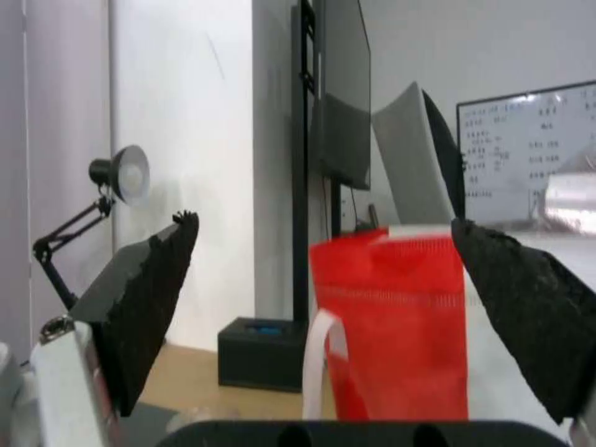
deeper object, point 497,22 vs point 226,66 - Point 497,22.
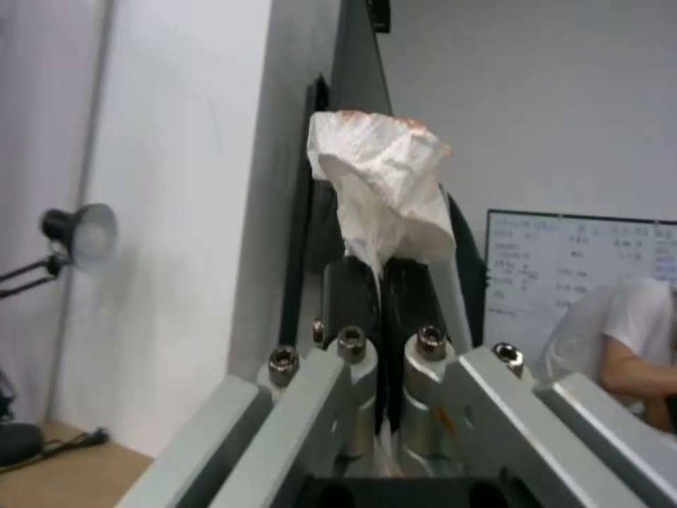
deeper object, point 585,132 vs point 198,382 - Point 585,132.
